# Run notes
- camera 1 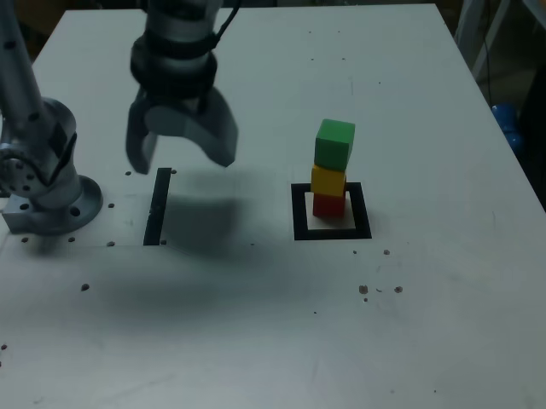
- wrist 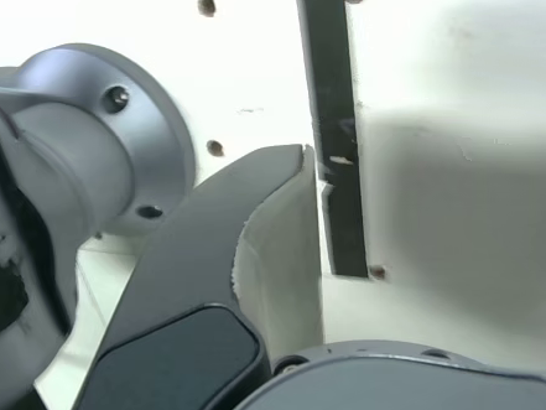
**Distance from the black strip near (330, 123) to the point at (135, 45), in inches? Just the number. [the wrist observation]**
3.9

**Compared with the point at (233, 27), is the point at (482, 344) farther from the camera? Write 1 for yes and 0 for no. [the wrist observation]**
1

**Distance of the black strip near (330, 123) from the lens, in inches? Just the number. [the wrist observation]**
8.5

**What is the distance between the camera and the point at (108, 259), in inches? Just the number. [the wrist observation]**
12.5

